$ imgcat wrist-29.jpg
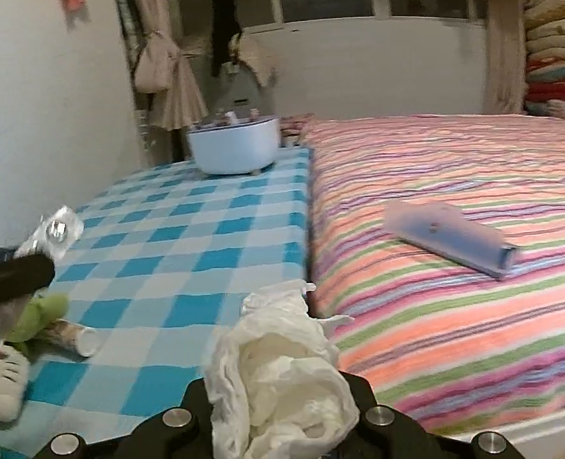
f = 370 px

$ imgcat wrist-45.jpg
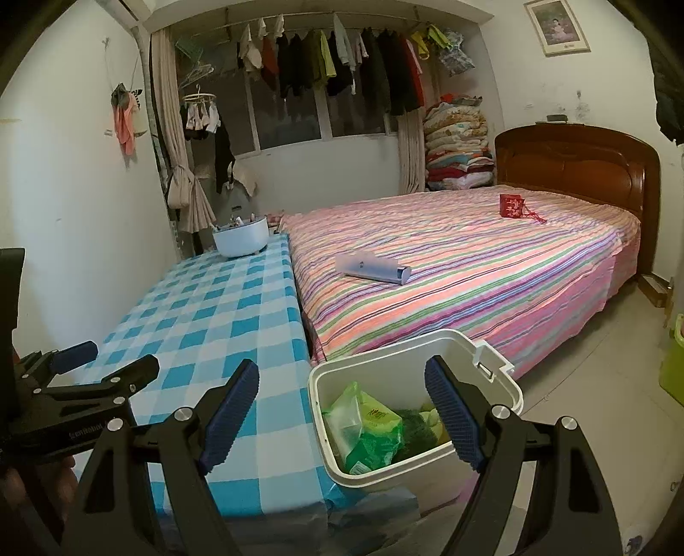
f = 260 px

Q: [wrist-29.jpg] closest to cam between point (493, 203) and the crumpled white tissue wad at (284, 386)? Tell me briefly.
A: That's the crumpled white tissue wad at (284, 386).
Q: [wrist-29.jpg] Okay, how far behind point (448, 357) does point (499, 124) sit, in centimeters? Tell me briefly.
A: 91.3 centimeters more distance.
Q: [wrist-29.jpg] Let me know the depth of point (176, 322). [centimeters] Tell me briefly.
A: About 33.7 centimeters from the camera.
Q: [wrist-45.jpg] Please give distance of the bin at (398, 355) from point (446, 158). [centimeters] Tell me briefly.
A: The distance is about 265.3 centimeters.
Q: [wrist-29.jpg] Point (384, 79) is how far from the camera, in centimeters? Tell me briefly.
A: 253.4 centimeters from the camera.
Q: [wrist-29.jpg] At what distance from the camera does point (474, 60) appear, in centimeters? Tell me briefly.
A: Looks like 240.0 centimeters.
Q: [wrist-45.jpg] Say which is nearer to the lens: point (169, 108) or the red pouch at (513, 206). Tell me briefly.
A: I'd say the red pouch at (513, 206).
